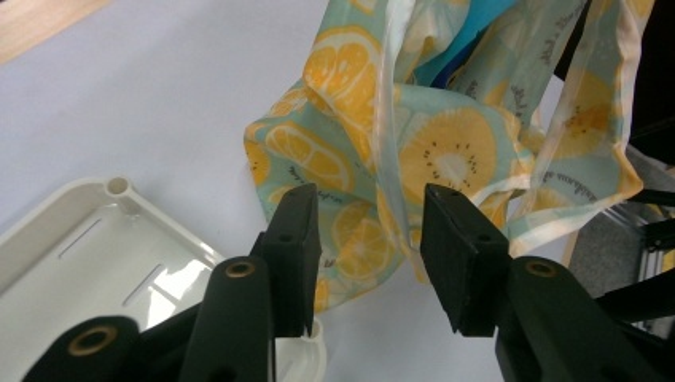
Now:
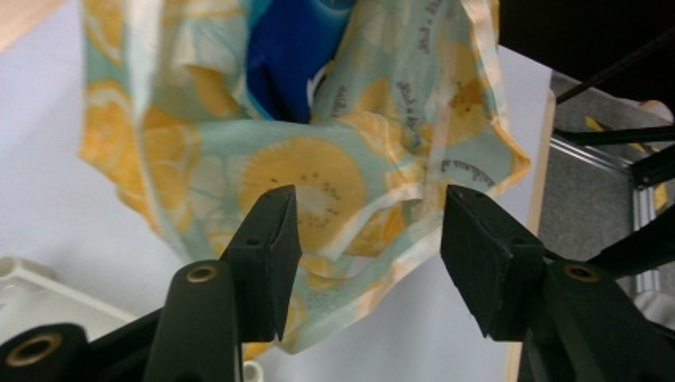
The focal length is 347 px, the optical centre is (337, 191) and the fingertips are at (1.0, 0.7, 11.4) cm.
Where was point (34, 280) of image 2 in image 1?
[139, 202]
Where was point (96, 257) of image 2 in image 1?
[181, 195]
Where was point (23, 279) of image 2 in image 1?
[130, 199]
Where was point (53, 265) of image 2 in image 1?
[146, 194]
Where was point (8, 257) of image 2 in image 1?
[123, 178]
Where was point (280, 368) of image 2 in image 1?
[334, 326]
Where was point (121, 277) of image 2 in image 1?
[201, 218]
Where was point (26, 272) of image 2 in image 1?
[134, 194]
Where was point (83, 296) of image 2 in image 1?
[175, 224]
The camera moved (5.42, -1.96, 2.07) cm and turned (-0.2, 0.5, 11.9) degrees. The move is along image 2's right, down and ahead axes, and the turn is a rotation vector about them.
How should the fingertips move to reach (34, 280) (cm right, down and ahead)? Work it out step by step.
In image 1: (139, 202)
Lens distortion: small
With the camera's turn undone = (139, 202) rotated by (0.2, -0.5, -11.9) degrees = (141, 242)
Parallax in x = 141 - 34 = 107 px
Pixels from centre = 141 - 337 = -196 px
Depth = (focal length * move right - pixels from centre * move ahead) / parallax = (347 * 5.42 - (-196) * 2.07) / 107 = (1880.74 - (-405.72)) / 107 = 2286.46 / 107 = 21.4 cm
Right of the camera ≈ -18.9 cm
Down from the camera ≈ 5.6 cm
From the fingertips = (right, down, depth) - fingertips = (-18.9, 5.6, 21.4) - (1.0, 0.7, 11.4) = (-19.9, 4.9, 10.0) cm
Between the fingers? no
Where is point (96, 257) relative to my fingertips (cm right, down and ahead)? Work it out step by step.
In image 1: (181, 195)
Lens distortion: small
With the camera's turn undone = (181, 195) rotated by (0.2, -0.5, -11.9) degrees = (181, 226)
Parallax in x = 181 - 96 = 85 px
Pixels from centre = 181 - 337 = -156 px
Depth = (focal length * move right - pixels from centre * move ahead) / parallax = (347 * 5.42 - (-156) * 2.07) / 85 = (1880.74 - (-322.92)) / 85 = 2203.66 / 85 = 25.9 cm
Right of the camera ≈ -18.2 cm
Down from the camera ≈ 5.0 cm
From the fingertips = (right, down, depth) - fingertips = (-18.2, 5.0, 25.9) - (1.0, 0.7, 11.4) = (-19.2, 4.3, 14.5) cm
Between the fingers? no
